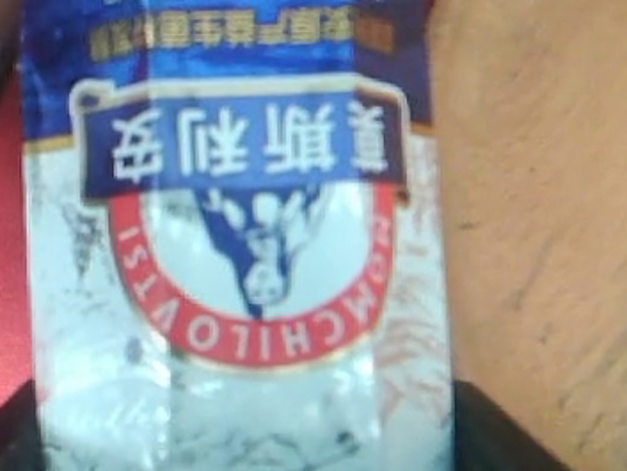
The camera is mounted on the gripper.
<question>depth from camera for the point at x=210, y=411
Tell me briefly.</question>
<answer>Roughly 3.6 inches from the viewpoint.</answer>
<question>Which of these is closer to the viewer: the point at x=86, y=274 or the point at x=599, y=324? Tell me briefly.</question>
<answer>the point at x=86, y=274</answer>
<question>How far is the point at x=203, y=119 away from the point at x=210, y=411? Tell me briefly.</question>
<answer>Roughly 1.2 inches in a straight line.</answer>
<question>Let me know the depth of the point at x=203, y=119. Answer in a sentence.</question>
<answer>Its depth is about 3.6 inches.</answer>
